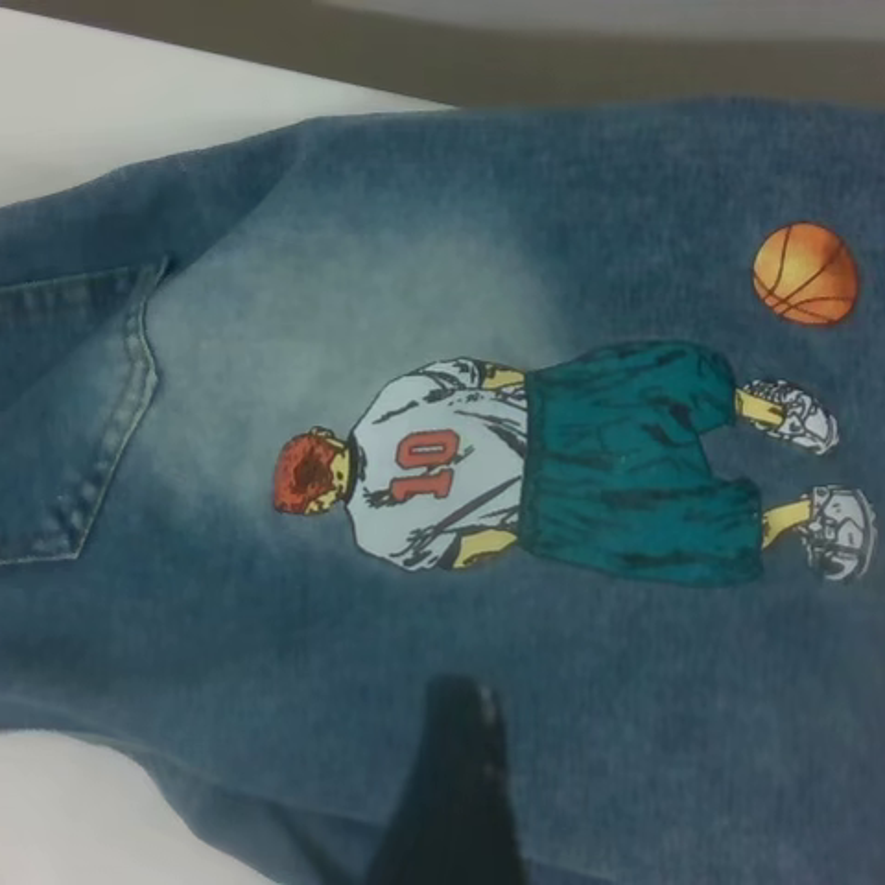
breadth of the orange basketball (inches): 1.0
